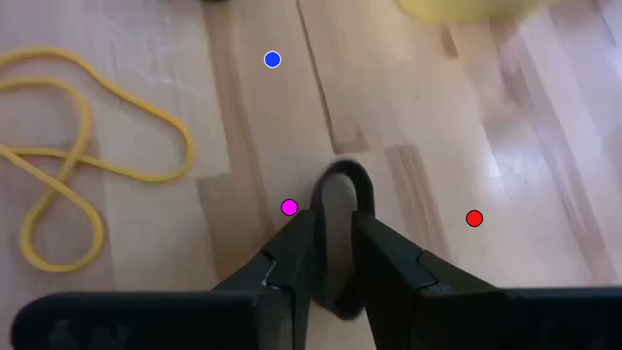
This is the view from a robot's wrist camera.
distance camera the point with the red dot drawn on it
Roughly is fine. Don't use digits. Fifteen centimetres.
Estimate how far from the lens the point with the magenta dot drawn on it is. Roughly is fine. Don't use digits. Twelve centimetres.
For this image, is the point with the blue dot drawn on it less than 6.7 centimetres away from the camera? Nope.
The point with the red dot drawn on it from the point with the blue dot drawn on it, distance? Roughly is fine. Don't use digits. Twelve centimetres.
